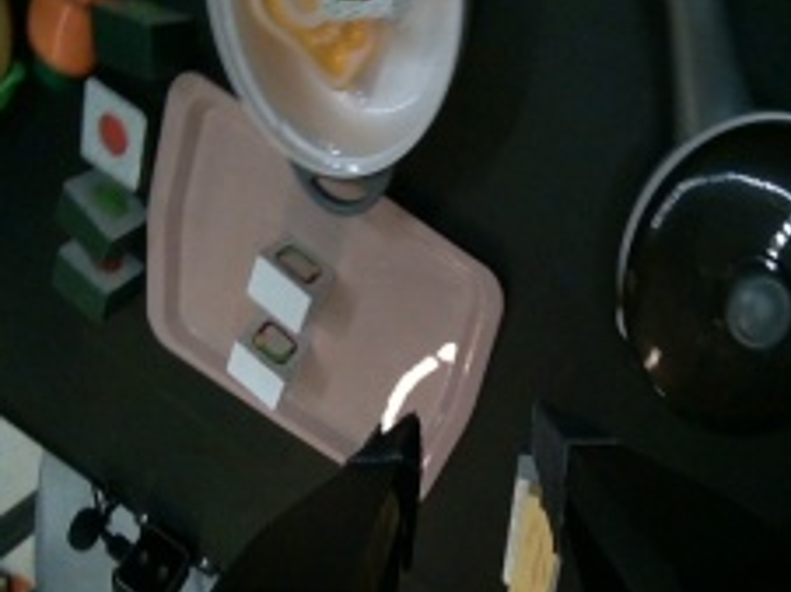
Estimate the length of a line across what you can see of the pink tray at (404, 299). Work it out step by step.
True size ≈ 20.3 cm
Edge pixels: (153, 192), (471, 403)
Size in pixels = √((471 - 153)² + (403 - 192)²) = 382 px
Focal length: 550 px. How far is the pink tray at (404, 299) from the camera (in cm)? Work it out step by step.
Depth = focal length × true size / size in pixels = 550 × 20.3 / 382 = 29.2 cm
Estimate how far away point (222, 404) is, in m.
0.369
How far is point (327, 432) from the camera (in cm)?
34.5
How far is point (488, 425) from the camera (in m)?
0.320
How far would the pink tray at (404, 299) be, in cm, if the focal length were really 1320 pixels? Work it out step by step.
Depth = focal length × true size / size in pixels = 1320 × 20.3 / 382 = 70.1 cm
